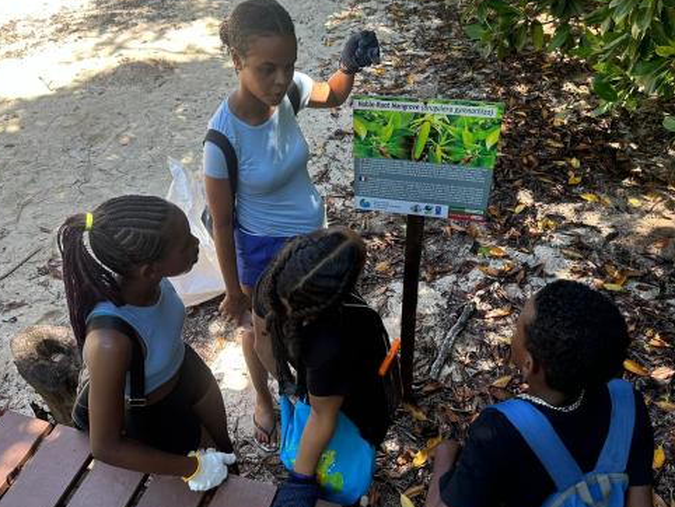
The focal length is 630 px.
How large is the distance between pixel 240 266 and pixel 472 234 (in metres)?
1.85

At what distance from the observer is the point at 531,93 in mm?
5444

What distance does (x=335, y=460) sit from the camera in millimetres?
2061

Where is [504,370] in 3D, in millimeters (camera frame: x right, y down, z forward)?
(862, 603, 3289)

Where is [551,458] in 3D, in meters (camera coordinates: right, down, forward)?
(0.51, 0.49, 1.54)

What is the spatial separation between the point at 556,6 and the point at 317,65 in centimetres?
284

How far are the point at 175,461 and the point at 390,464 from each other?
1209mm

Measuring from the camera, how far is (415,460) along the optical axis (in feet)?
9.61

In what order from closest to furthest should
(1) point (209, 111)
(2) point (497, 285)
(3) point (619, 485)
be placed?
1. (3) point (619, 485)
2. (2) point (497, 285)
3. (1) point (209, 111)

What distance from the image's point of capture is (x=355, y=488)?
6.88 ft

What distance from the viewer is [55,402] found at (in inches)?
109

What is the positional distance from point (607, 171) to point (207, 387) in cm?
330

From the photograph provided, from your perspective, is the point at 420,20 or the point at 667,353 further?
the point at 420,20

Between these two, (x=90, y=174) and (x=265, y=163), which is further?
(x=90, y=174)

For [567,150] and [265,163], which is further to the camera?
[567,150]

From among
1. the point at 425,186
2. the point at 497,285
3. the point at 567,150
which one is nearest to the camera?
the point at 425,186

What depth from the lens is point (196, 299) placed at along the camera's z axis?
3742mm

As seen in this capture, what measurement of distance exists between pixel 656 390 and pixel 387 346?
172 centimetres

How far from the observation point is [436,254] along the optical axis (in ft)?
13.2

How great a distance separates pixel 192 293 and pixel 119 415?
182 centimetres

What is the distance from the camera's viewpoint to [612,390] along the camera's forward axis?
162 cm

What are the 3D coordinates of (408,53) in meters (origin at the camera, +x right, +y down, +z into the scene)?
(0.69, -1.95, 6.21)

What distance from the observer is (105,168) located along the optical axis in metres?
5.08
